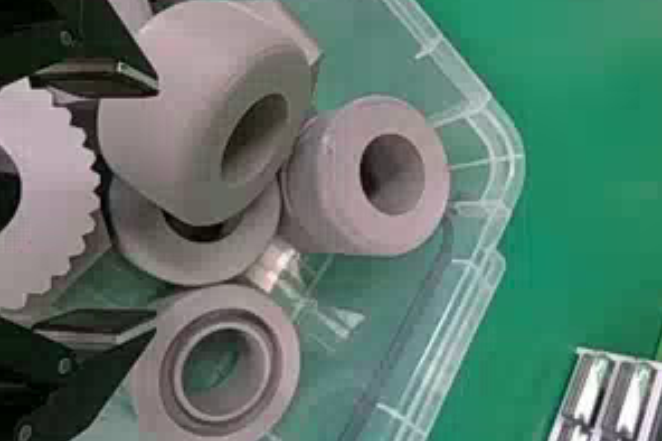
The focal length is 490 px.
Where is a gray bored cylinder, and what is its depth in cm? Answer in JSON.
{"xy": [336, 193], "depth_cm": 27.0}
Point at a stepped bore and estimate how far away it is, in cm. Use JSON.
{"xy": [276, 372], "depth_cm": 30.1}
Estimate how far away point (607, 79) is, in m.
0.621
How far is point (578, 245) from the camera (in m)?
0.559
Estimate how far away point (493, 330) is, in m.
0.477
